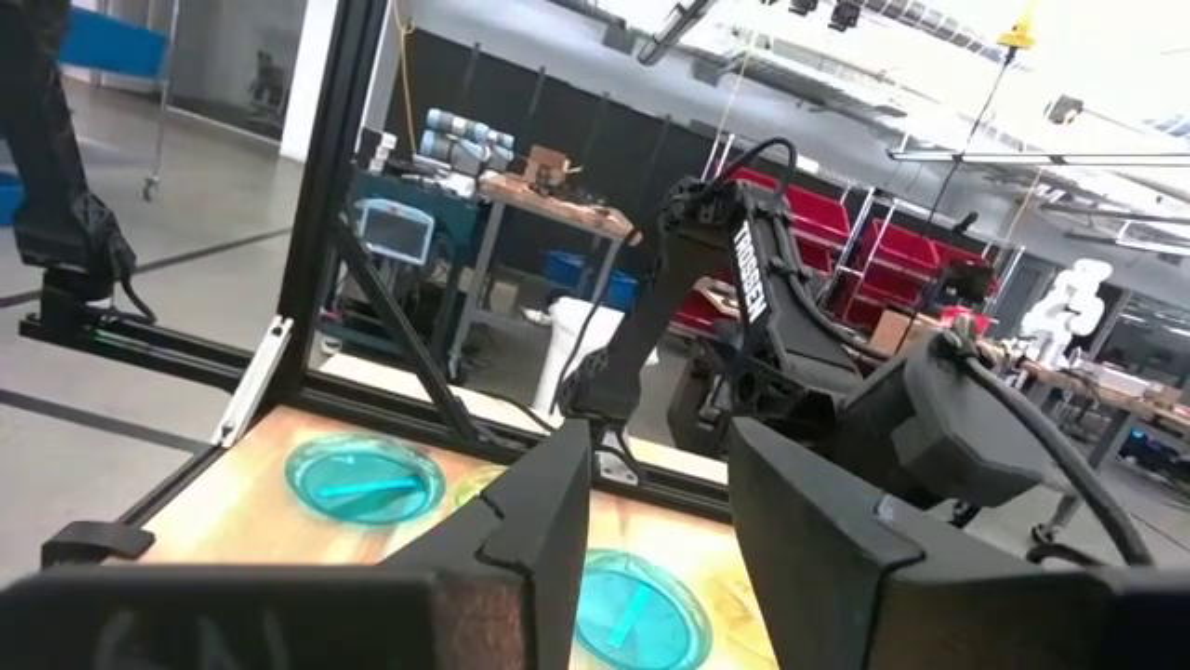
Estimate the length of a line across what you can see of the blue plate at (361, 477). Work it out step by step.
Real size ≈ 15.1 cm
Opposite edges: (286, 473), (443, 485)
Apparent size = √((443 - 286)² + (485 - 473)²) = 157 px
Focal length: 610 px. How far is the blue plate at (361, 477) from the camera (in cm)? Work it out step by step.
Depth = focal length · real size / apparent size = 610 · 15.1 / 157 = 58.7 cm
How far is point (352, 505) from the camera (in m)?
0.570
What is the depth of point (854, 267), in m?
4.434
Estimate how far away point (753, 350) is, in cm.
36.6
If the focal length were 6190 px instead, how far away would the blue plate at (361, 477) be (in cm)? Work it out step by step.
Depth = focal length · real size / apparent size = 6190 · 15.1 / 157 = 595.3 cm
